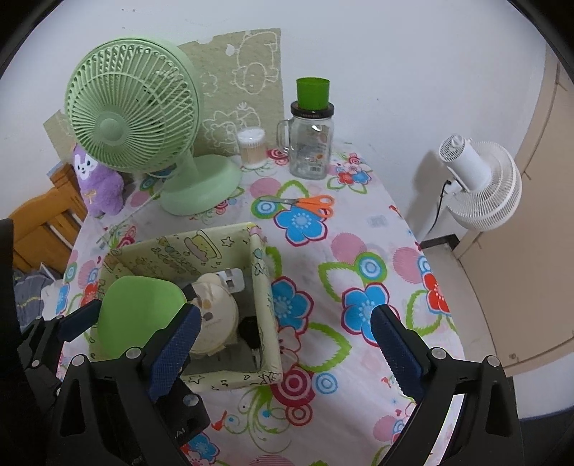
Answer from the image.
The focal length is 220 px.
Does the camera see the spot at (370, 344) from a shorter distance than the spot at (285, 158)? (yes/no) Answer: yes
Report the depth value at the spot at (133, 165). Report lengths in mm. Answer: about 244 millimeters
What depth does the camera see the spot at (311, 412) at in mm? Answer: about 197 millimeters
